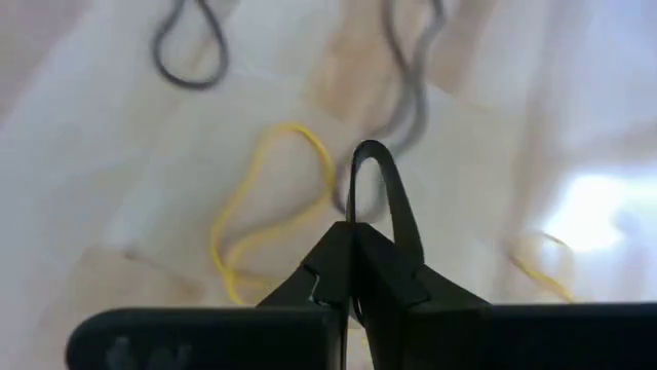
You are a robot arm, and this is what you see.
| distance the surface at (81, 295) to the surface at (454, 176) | 177mm |
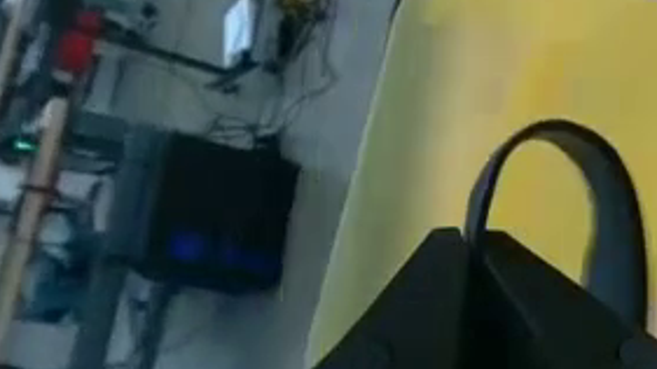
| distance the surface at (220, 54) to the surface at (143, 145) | 929mm |
